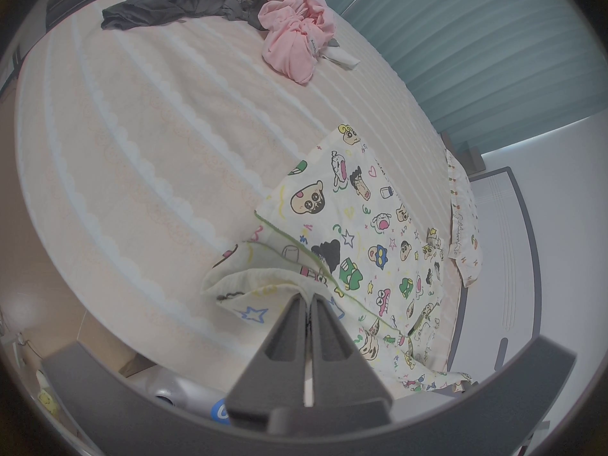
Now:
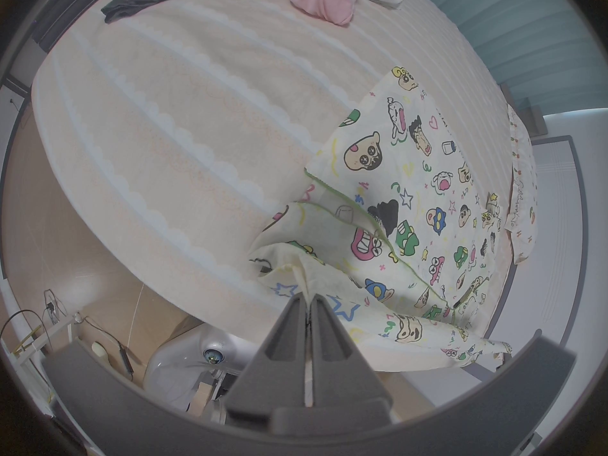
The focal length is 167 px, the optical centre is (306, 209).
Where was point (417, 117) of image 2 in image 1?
[357, 167]
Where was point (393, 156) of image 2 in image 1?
[335, 201]
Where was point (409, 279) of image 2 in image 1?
[357, 311]
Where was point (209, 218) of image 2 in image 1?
[161, 251]
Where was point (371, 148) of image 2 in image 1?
[314, 194]
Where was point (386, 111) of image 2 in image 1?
[329, 162]
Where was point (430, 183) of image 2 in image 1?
[370, 223]
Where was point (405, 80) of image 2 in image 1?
[349, 136]
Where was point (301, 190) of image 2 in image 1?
[251, 230]
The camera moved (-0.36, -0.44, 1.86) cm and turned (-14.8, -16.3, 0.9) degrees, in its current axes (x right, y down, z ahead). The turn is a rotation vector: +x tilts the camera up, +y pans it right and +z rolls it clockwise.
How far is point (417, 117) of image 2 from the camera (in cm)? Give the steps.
Same point in image 1: (357, 167)
Lens distortion: too large to triangulate
Depth by eye ≈ 19.5 cm
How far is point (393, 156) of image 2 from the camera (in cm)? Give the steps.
Same point in image 1: (335, 201)
Lens distortion: too large to triangulate
Depth by eye ≈ 18.2 cm
